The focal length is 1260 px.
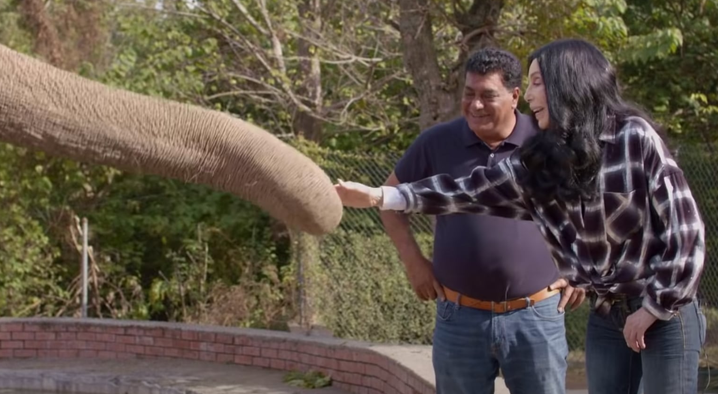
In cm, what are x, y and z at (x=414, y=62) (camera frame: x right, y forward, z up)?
(51, 1175, 125)

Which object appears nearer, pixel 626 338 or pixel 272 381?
pixel 626 338

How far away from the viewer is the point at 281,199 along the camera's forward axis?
296cm

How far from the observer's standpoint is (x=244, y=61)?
54.9 feet

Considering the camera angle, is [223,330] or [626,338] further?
[223,330]

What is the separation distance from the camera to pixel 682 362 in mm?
3712

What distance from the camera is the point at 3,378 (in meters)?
10.8

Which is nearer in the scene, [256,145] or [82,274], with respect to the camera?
[256,145]

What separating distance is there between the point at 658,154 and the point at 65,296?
11595mm

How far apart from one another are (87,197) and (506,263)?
11.2m

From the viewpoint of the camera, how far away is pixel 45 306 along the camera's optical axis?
14.5 meters

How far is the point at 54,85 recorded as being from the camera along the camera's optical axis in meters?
2.92

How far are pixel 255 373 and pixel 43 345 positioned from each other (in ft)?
8.63

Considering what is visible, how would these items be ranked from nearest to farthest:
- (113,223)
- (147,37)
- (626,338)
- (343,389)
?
(626,338) → (343,389) → (113,223) → (147,37)

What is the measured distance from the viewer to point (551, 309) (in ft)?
15.9

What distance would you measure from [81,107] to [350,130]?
13.3m

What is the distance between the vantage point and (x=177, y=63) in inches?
649

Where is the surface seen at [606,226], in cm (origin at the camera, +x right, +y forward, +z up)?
(73, 372, -9)

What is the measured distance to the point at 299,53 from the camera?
16531 millimetres

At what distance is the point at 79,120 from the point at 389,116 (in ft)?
43.1

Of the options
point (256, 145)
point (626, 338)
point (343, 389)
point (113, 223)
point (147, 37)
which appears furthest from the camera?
point (147, 37)

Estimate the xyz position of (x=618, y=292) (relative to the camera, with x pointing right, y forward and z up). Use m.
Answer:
(0.77, 3.75, -0.28)

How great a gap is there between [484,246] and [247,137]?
2015 mm
